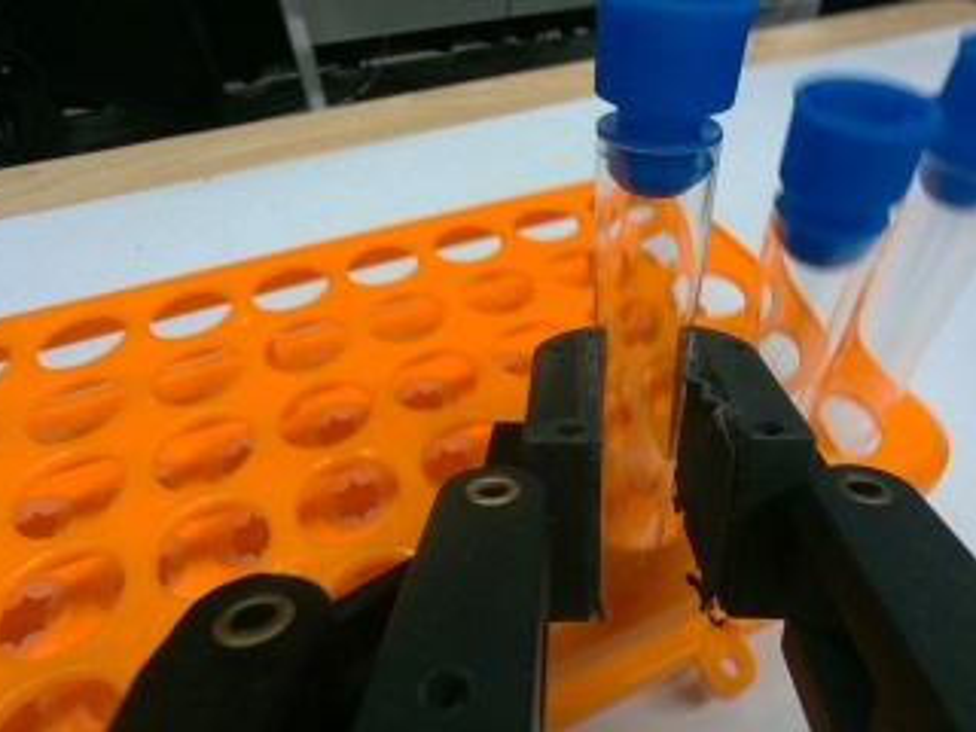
Operator: If this photo were cropped to just its left half, would most of the blue-capped test tube at column 669, row 47 survive the crop?
[A] no
[B] yes
Robot: A
Operator: After rotating the image a quarter turn to the right, would the blue cap at column 861, row 129 sit above or below the blue-capped test tube at column 669, row 47?
[A] above
[B] below
Robot: B
